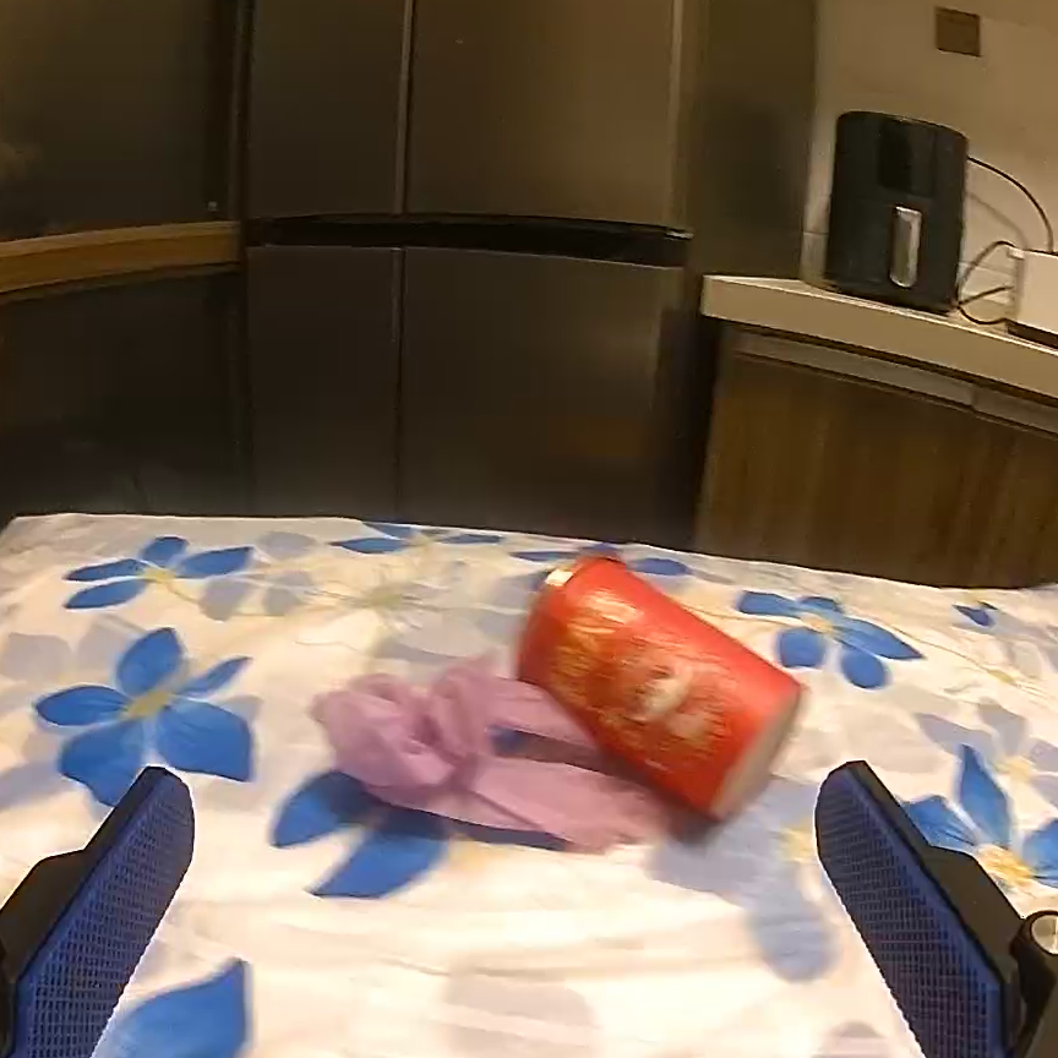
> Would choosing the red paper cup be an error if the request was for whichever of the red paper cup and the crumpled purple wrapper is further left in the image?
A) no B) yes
B
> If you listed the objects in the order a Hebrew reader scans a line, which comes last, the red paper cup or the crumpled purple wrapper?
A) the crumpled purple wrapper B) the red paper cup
A
